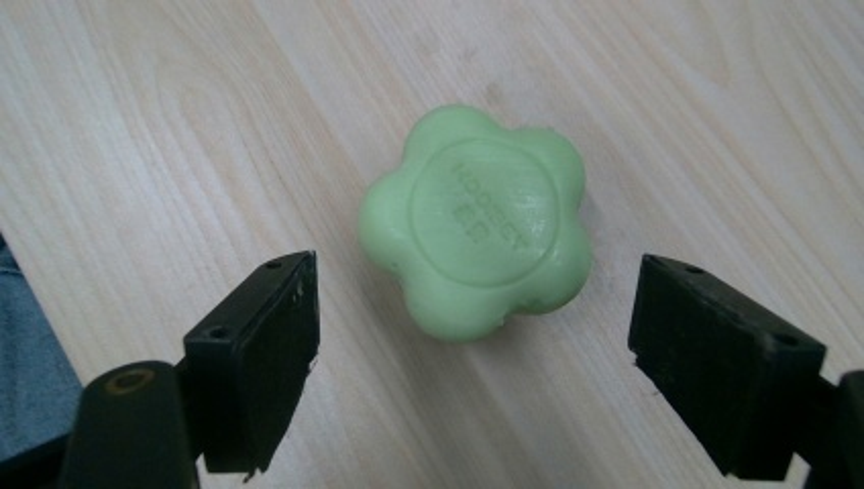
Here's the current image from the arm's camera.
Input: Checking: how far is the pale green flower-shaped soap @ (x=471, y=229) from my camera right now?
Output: roughly 0.112m
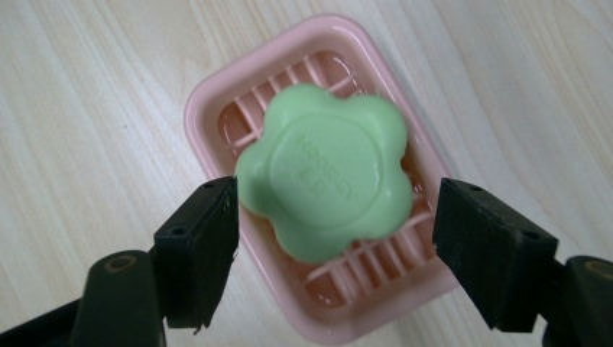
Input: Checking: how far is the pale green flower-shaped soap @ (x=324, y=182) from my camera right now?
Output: roughly 0.106m
